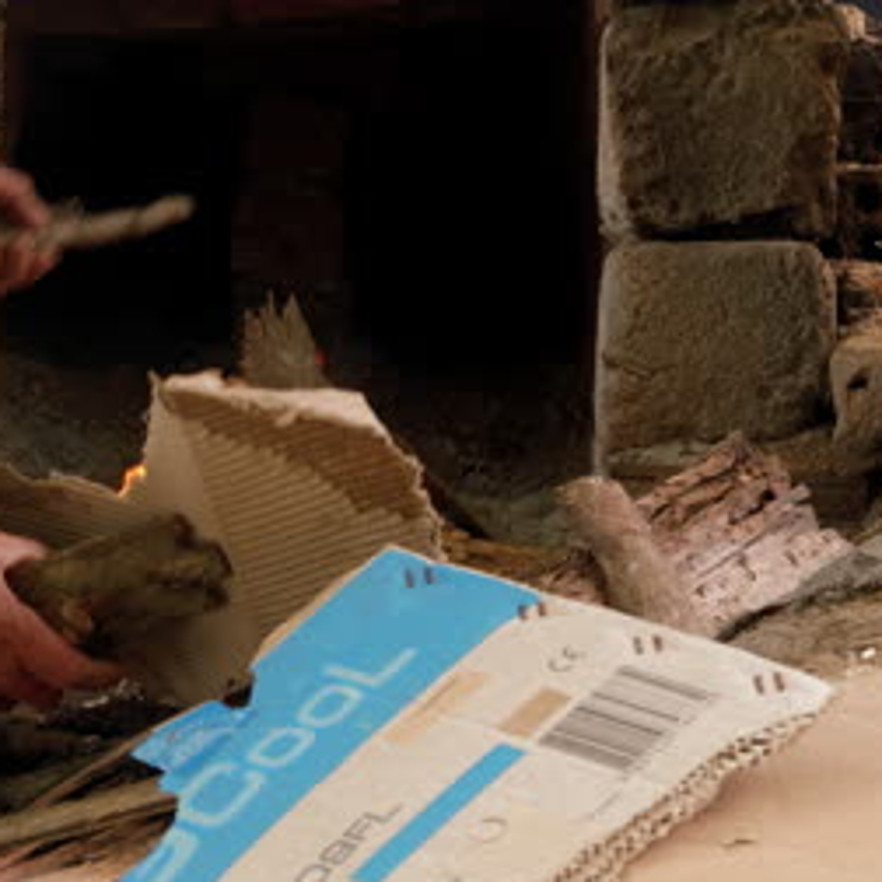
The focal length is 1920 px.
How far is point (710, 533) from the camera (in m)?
1.94
